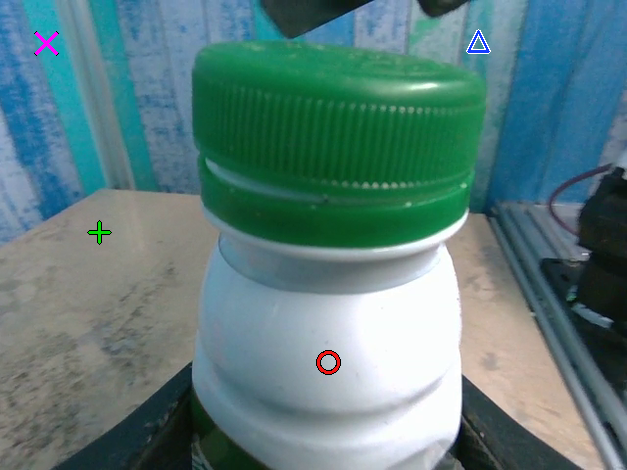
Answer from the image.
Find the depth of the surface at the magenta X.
About 0.617 m.
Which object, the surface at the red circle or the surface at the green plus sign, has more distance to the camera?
Farther: the surface at the green plus sign
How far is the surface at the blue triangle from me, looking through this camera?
0.562 m.
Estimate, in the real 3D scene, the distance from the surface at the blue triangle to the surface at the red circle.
Best guess: 0.644 m.
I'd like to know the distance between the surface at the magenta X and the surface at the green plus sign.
Around 0.329 m, point to point.
